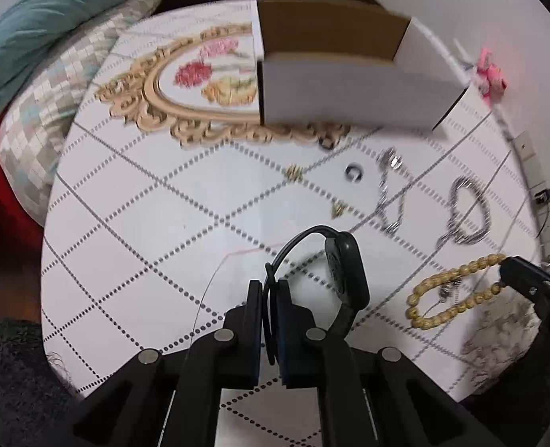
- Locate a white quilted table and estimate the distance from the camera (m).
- column 145, row 211, 0.172 metres
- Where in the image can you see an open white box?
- column 344, row 84
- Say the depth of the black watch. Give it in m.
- 0.119 metres
